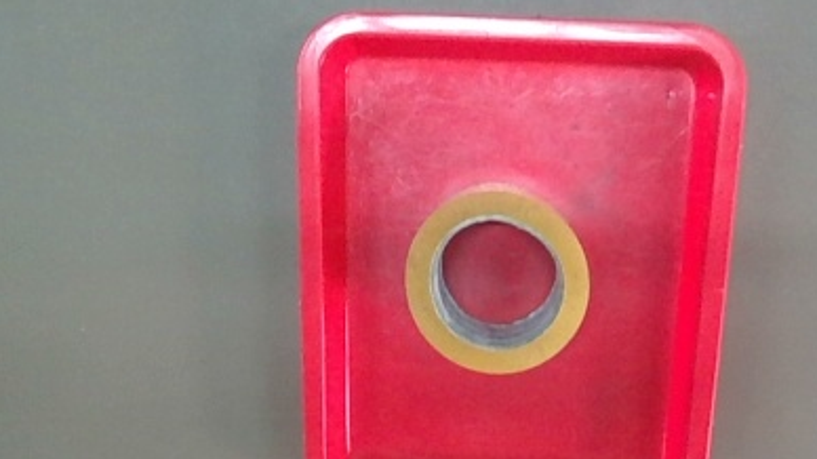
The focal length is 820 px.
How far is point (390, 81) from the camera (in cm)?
50.7
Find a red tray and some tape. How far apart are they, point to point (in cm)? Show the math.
Red tray: at (519, 184), depth ~ 52.1 cm
Tape: at (500, 348), depth ~ 49.8 cm
Offset in the image plane ~ 10.4 cm
Depth offset = 52.1 - 49.8 = 2.3 cm
Distance = sqrt(offset in the image plane**2 + depth offset**2) = sqrt(10.4**2 + 2.3**2) = 10.7 cm
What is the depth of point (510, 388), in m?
0.55
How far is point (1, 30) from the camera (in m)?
0.51
